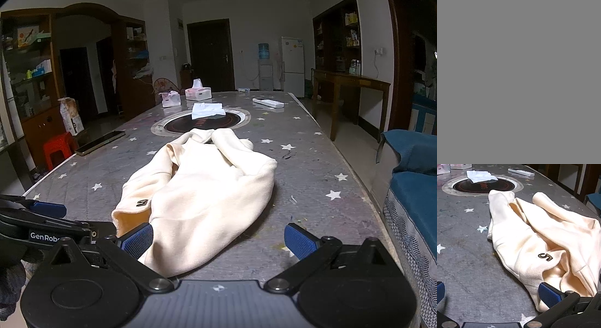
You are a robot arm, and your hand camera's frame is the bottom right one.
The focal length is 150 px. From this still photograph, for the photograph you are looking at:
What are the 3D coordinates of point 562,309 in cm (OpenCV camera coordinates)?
(2.7, 3.6, 7.8)

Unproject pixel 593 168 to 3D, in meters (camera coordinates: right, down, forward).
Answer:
(1.315, -1.281, 1.983)

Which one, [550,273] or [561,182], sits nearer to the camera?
[550,273]

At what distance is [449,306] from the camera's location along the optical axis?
0.145 meters

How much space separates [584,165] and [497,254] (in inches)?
102.21

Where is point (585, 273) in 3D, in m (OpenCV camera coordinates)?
(0.082, 0.032, 0.162)

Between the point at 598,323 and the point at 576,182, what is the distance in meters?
2.799

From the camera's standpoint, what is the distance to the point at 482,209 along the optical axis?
13.23 inches

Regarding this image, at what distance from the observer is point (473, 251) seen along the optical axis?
222 millimetres

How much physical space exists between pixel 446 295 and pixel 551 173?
3461mm

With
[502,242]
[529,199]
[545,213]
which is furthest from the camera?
[529,199]

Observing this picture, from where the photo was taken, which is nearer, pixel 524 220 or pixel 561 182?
pixel 524 220

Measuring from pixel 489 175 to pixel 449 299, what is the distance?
605 mm

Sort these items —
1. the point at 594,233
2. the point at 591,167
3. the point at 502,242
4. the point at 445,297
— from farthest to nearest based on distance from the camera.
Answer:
the point at 591,167
the point at 594,233
the point at 502,242
the point at 445,297

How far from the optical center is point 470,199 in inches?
15.00

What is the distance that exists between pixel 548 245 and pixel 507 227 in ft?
0.228

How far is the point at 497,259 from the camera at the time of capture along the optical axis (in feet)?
0.709

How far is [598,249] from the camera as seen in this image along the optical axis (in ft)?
0.716

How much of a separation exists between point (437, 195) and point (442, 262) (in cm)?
31.1

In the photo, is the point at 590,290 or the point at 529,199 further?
the point at 529,199

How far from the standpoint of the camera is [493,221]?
0.263 m

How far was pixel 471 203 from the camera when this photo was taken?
36.3 centimetres

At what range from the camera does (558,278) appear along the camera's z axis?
0.185 meters
